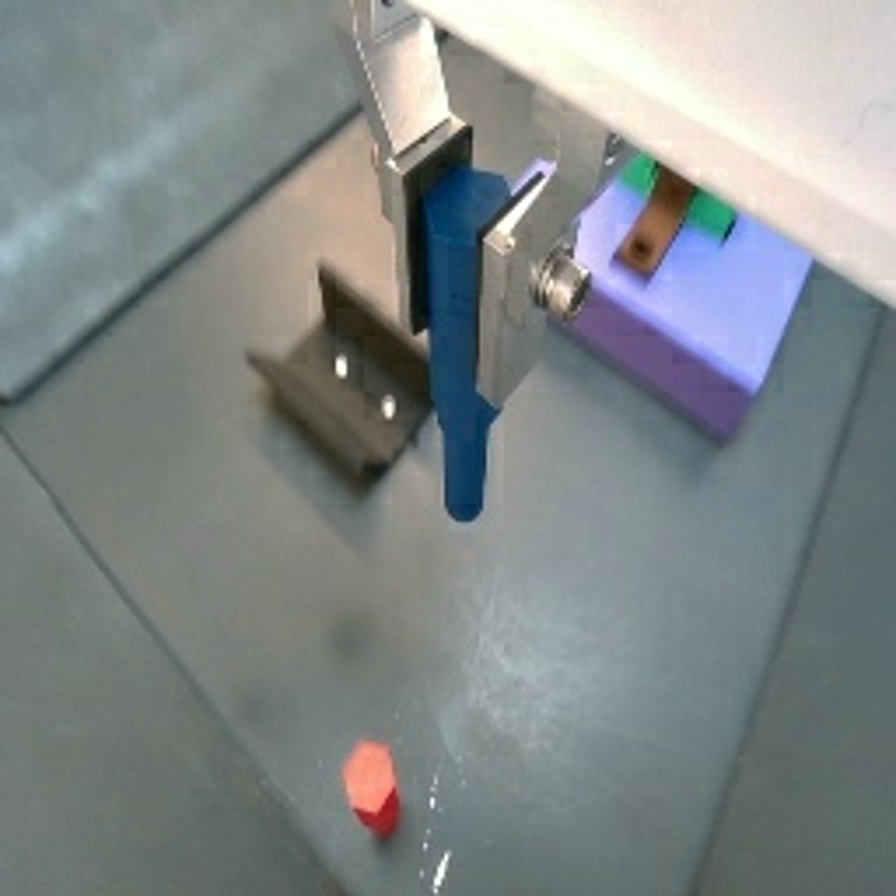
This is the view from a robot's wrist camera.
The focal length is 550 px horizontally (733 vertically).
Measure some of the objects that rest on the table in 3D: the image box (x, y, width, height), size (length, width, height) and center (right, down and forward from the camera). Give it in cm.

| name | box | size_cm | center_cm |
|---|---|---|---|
| red hexagonal peg | [343, 742, 56, 94] | [2.4, 2.2, 10.0] | [-3.5, 13.5, 27.6] |
| purple box | [564, 182, 248, 259] | [16.6, 13.6, 5.4] | [19.1, -9.7, 46.6] |
| dark metal bracket | [248, 266, 182, 210] | [11.8, 9.0, 4.2] | [-8.2, -3.8, 42.5] |

